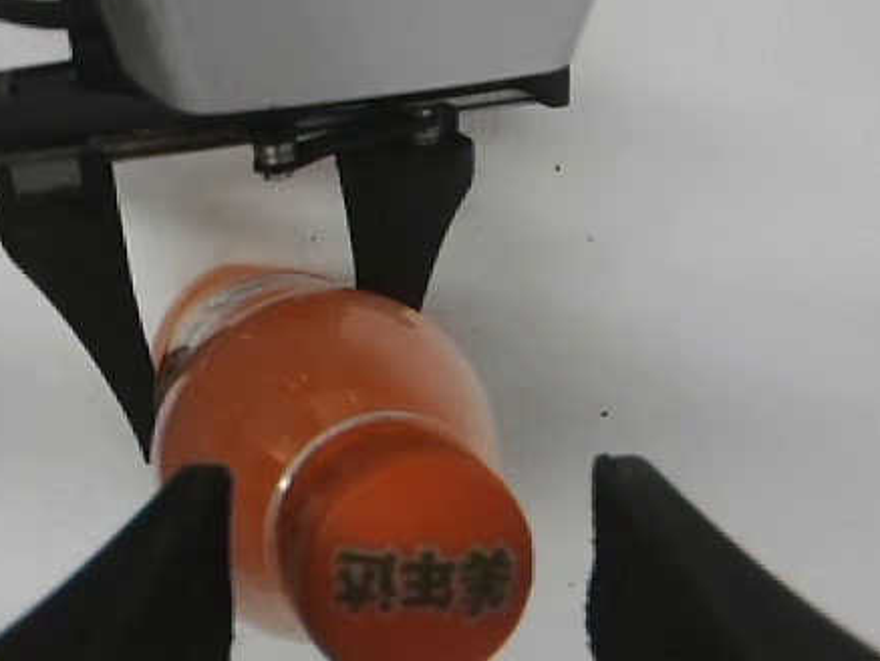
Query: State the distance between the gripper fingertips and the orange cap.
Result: 0.6 centimeters.
